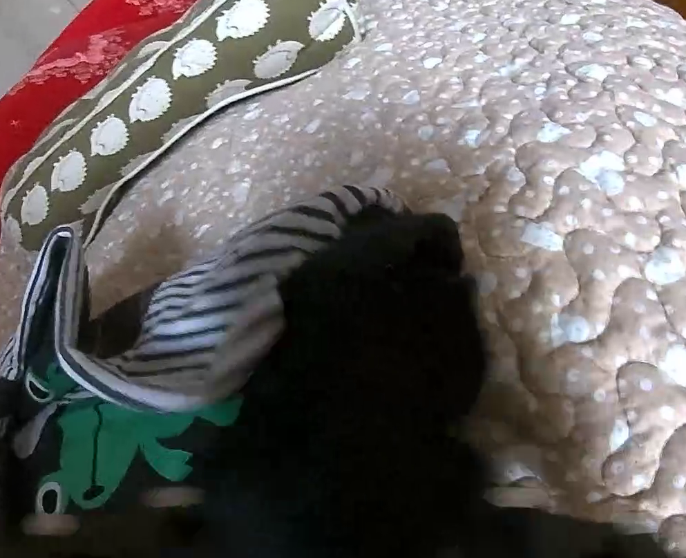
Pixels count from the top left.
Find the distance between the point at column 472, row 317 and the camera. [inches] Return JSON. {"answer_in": 4.8}
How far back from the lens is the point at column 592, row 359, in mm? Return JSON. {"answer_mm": 101}
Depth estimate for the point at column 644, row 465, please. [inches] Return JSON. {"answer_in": 3.2}
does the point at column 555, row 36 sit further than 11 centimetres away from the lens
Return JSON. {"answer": true}
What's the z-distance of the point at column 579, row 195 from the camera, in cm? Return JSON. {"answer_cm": 12.6}
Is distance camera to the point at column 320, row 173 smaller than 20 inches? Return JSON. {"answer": true}
